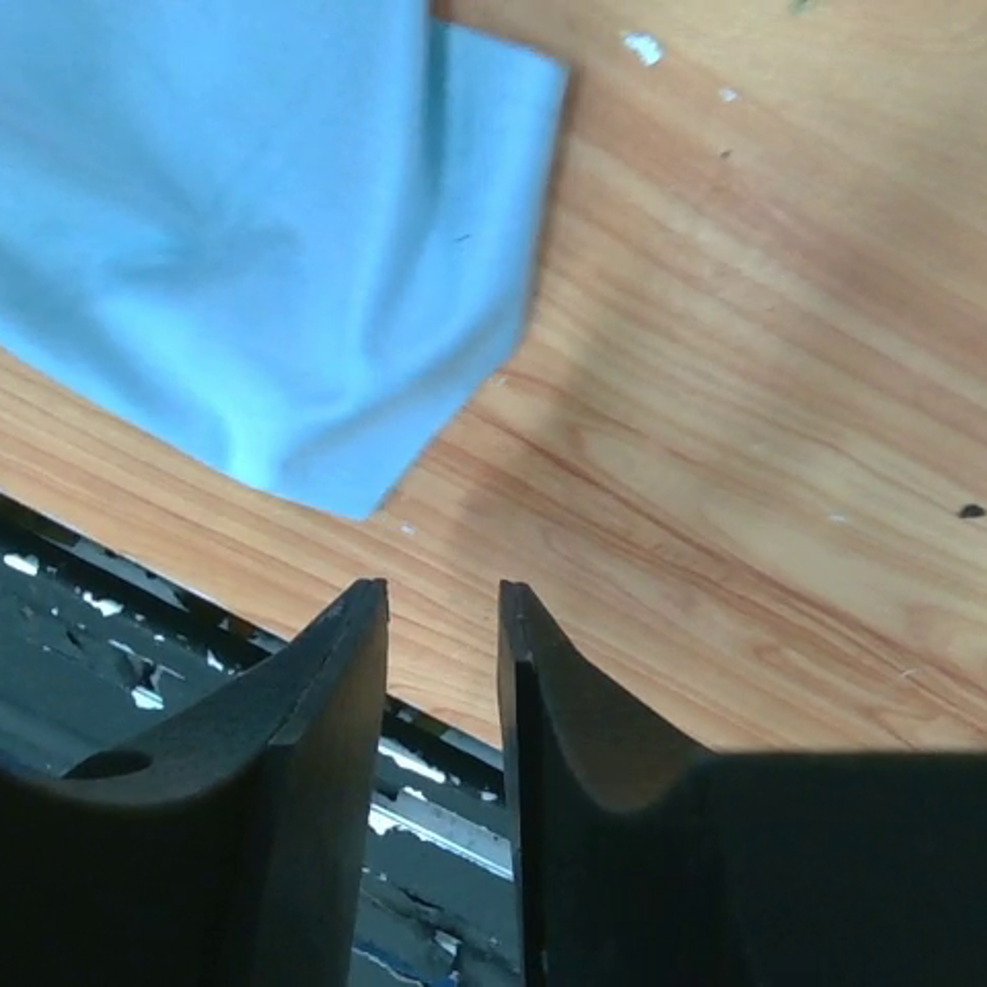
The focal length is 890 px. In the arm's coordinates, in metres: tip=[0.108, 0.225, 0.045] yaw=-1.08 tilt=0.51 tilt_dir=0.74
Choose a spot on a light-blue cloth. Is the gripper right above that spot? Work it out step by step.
Light-blue cloth: at (208, 194)
Where the gripper would land: (468, 526)
Gap right in the image ≈ -0.047 m
Gap up in the image ≈ 0.063 m
Image right, in the arm's axes = (cos(yaw), sin(yaw)) = (cos(-1.08), sin(-1.08)) = (0.471, -0.882)
Image up, in the arm's axes = (-sin(yaw), cos(yaw)) = (0.882, 0.471)
Move = gap right · image right + gap up · image up = -0.047 · (0.471, -0.882) + 0.063 · (0.882, 0.471) = (0.033, 0.071) m
Target = tip + move = (0.108, 0.225) + (0.033, 0.071) = (0.141, 0.296) m
Distance to move = √(0.033² + 0.071²) = 0.078 m
Lined up (within 0.02 m)? 0.078 ≥ 0.02, so no
